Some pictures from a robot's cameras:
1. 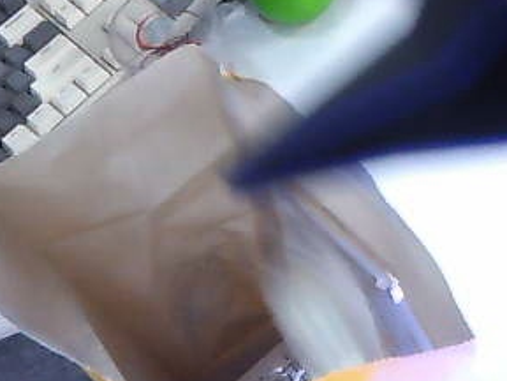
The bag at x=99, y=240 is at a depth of 34.7 centimetres.
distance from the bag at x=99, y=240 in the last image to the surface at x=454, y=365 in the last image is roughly 16.6 centimetres
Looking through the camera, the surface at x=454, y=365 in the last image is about 24.4 centimetres away.
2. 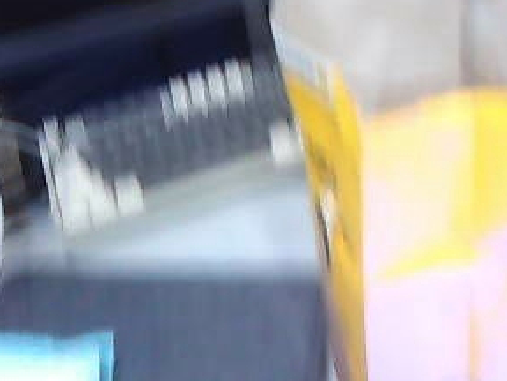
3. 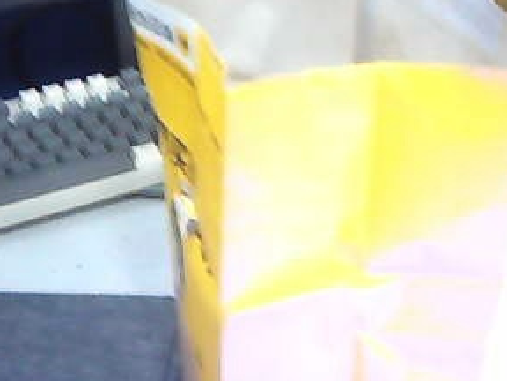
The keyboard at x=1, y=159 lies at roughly 63.7 centimetres from the camera.
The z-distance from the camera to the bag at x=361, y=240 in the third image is 25.1 centimetres.
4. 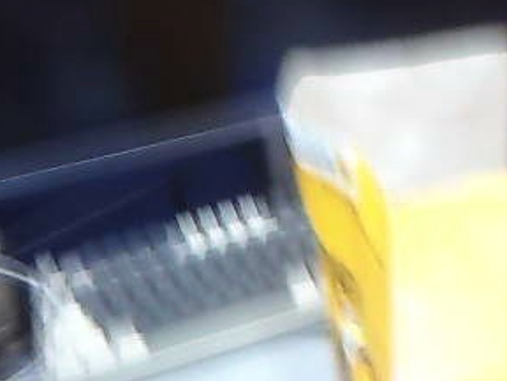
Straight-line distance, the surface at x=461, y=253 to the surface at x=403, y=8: 42.5 centimetres.
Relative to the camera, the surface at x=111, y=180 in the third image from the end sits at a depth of 72.3 centimetres.
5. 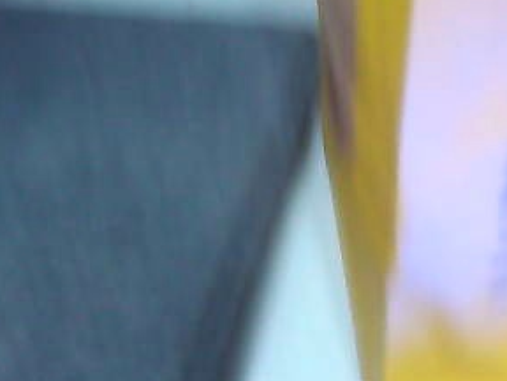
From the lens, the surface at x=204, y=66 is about 34.6 centimetres away.
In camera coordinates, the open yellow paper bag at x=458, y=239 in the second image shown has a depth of 32.7 centimetres.
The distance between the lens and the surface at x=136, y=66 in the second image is 84.7 centimetres.
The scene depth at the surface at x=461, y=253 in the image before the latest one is 23.6 centimetres.
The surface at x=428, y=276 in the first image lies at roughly 24.3 centimetres from the camera.
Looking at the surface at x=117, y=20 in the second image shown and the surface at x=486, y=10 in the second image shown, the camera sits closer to the surface at x=486, y=10 in the second image shown.
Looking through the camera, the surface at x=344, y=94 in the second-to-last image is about 35.1 centimetres away.
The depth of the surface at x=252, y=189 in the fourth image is 80.3 centimetres.
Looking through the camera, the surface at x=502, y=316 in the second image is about 35.2 centimetres away.
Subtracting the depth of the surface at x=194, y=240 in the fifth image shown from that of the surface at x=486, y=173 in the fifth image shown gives -11.0 centimetres.
